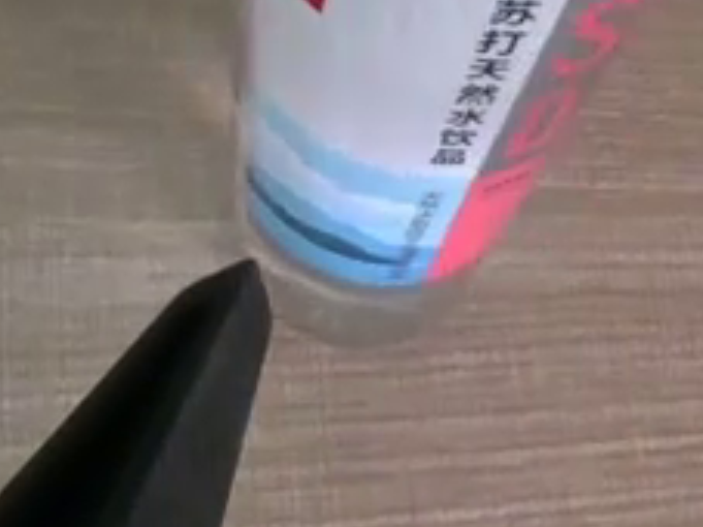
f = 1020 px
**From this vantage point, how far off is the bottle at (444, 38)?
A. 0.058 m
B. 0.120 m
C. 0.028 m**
B.

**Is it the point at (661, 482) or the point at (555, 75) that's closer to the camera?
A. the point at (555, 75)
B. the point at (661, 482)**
A.

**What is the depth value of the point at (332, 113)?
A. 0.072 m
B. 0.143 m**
B.

